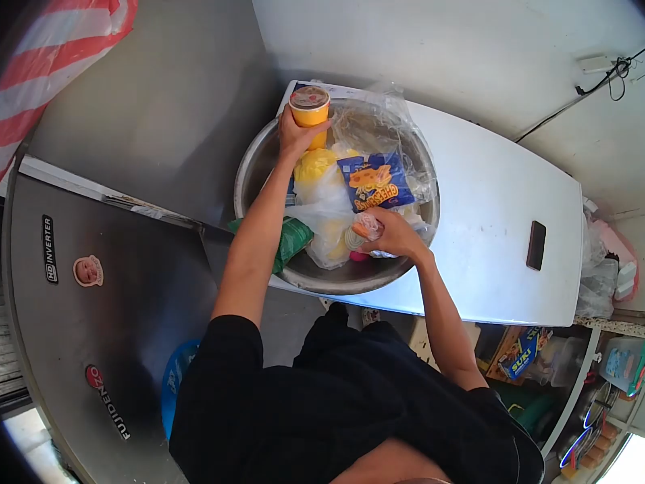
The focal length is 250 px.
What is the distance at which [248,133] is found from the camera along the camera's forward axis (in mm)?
683

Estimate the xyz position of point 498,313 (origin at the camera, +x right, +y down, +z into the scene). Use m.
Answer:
(0.553, 0.227, 0.615)

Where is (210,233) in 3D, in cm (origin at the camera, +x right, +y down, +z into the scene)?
(-30.0, -2.3, 61.5)

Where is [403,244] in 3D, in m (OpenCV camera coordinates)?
(0.143, 0.003, 0.420)

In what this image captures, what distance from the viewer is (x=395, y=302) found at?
642mm

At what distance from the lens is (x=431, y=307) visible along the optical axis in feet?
1.309

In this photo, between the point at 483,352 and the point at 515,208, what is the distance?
1426mm

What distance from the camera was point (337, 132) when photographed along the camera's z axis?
0.515m

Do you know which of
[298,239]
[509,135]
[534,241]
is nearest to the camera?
[298,239]

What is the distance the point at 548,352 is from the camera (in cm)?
83.3

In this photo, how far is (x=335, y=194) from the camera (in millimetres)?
524

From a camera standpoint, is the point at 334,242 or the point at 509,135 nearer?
the point at 334,242

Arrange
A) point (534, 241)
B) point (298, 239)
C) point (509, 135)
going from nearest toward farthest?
1. point (298, 239)
2. point (534, 241)
3. point (509, 135)

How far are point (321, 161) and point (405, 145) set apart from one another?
0.609 ft

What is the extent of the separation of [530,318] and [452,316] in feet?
1.796

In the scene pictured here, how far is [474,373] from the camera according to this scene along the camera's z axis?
1.022 ft

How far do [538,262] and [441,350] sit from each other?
0.579 m

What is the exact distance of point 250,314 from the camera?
285 mm

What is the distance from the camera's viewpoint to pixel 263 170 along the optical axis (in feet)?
1.868

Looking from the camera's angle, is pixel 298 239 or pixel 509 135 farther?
pixel 509 135

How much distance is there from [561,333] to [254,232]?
5.226 ft

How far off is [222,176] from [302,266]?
329mm
